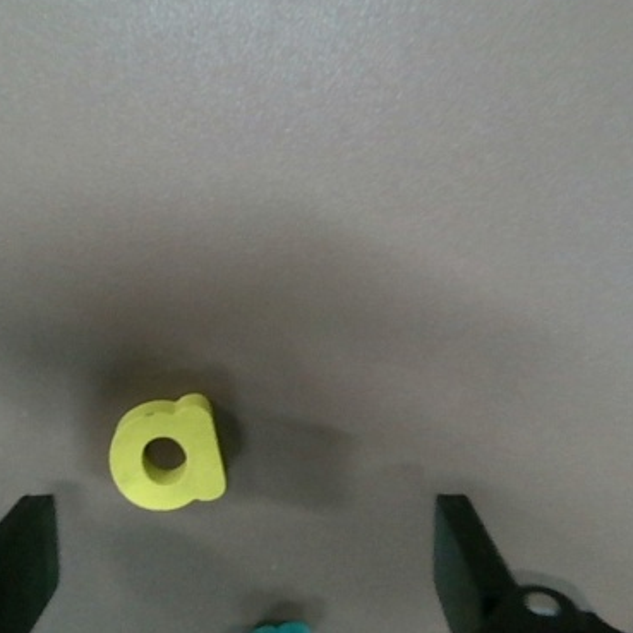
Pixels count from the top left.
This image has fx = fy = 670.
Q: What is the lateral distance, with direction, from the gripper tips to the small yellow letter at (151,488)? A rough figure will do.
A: 2 centimeters left, more or less.
